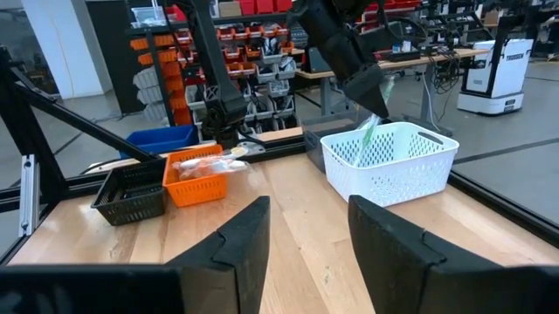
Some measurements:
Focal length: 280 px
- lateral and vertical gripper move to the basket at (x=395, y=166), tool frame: 15.6 cm to the right, then 10.0 cm down
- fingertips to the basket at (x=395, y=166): 34.1 cm
